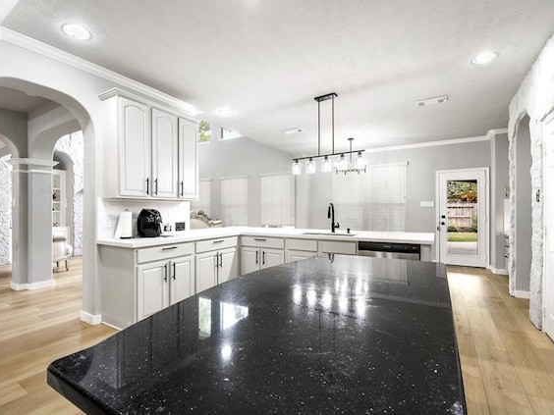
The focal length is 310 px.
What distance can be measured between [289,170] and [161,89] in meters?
4.33

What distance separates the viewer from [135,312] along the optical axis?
9.01 feet

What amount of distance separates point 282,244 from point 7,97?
3.94m

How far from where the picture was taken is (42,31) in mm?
2350

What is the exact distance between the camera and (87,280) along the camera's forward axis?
3.09 metres

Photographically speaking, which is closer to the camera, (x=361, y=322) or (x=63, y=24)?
(x=361, y=322)

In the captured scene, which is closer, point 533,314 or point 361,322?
point 361,322

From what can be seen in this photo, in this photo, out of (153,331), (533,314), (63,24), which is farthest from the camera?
(533,314)

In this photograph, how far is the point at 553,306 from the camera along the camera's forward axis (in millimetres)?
2798

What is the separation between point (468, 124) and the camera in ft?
17.1

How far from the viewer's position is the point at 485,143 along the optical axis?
6134 mm

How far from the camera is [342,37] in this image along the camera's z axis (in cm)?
256

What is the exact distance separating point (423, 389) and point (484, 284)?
530 centimetres

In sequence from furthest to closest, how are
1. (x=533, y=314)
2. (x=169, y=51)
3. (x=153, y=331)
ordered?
(x=533, y=314)
(x=169, y=51)
(x=153, y=331)

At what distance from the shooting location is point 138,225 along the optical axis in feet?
10.8

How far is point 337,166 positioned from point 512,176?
2413 millimetres

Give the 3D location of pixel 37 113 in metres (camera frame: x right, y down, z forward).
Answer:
(-3.35, -1.32, 4.16)

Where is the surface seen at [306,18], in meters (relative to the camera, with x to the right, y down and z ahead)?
(0.22, -1.41, 2.31)

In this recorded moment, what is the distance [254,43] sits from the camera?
263cm

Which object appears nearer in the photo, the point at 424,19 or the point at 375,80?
the point at 424,19

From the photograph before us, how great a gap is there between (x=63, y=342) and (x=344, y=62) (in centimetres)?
362

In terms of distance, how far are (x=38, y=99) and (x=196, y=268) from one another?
3022mm

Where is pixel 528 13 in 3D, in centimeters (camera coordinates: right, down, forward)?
(181, -140, 231)
